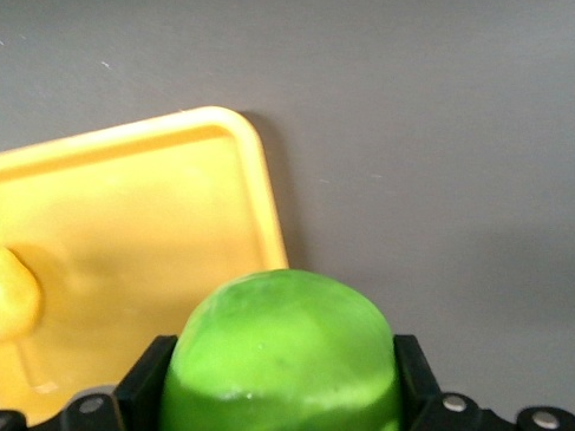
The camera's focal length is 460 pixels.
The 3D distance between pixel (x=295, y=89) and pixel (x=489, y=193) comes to 174 mm.
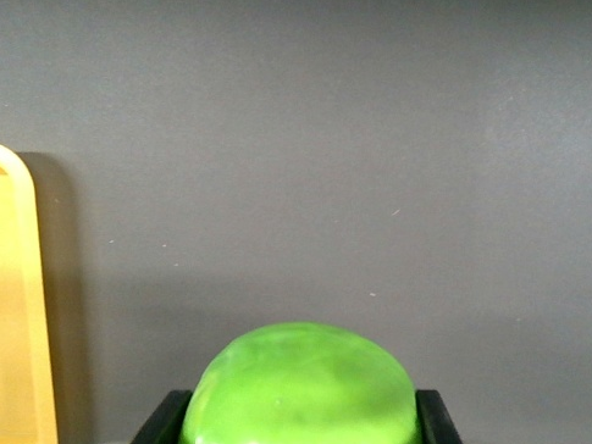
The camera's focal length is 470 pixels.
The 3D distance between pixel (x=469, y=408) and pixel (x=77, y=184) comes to 354 mm.
